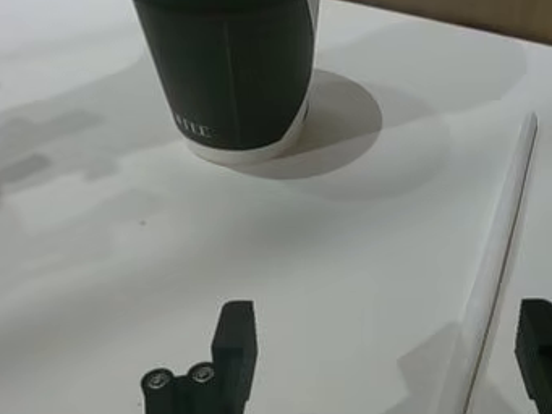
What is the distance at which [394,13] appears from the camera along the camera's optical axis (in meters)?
0.404

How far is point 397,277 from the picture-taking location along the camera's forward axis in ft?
0.832

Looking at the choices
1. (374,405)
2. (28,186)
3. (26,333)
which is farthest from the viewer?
(28,186)

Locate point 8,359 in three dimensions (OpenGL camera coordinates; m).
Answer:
(-0.094, -0.054, -0.239)

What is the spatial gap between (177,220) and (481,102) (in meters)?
0.171

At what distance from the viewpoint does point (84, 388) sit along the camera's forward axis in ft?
0.748

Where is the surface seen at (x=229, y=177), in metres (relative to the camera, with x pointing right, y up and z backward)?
(-0.021, 0.014, -0.300)

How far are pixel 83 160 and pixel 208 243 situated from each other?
8.5 centimetres

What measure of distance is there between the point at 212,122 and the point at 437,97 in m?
0.128

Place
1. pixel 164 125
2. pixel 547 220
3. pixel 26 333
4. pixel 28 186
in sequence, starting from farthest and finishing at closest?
pixel 164 125 > pixel 28 186 > pixel 547 220 > pixel 26 333

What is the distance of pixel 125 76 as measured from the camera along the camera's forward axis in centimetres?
36.5

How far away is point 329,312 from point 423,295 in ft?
0.123

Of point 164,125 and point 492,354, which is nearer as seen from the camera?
point 492,354

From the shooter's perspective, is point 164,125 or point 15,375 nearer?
point 15,375

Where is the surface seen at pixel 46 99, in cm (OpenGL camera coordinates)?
(-12.2, 5.8, -35.3)

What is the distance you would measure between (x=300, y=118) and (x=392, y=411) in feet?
0.471

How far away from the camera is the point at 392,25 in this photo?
1.290 ft

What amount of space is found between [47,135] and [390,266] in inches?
7.32

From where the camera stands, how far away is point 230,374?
0.503ft

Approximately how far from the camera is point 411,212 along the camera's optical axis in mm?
277

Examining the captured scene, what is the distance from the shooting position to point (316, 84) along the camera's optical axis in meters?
0.350

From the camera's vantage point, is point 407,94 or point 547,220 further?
point 407,94

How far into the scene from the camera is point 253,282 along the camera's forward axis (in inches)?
10.09
